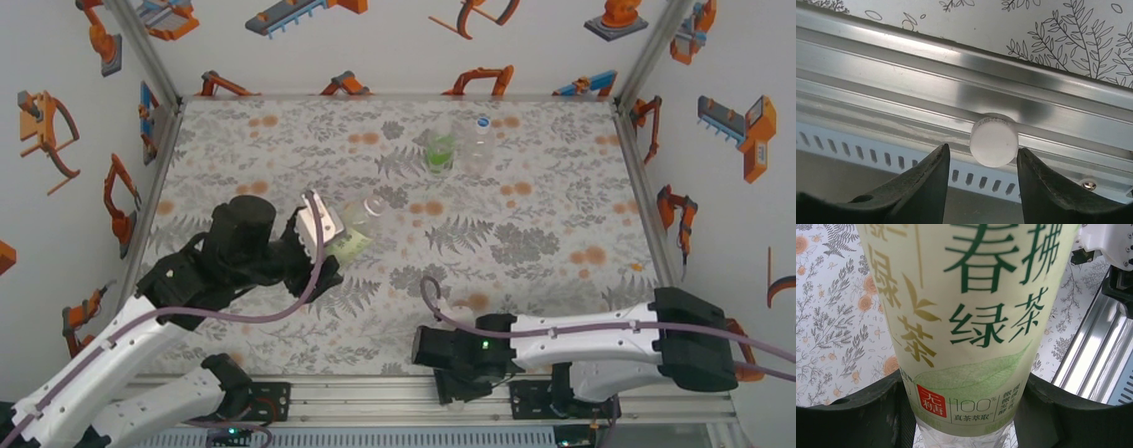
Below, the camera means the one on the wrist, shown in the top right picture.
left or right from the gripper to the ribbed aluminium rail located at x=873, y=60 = Left.
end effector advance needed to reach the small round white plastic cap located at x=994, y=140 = 0.7 centimetres.
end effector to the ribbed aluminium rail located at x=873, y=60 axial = 3.3 centimetres.
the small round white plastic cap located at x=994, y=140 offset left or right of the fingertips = 0.7 centimetres to the right.
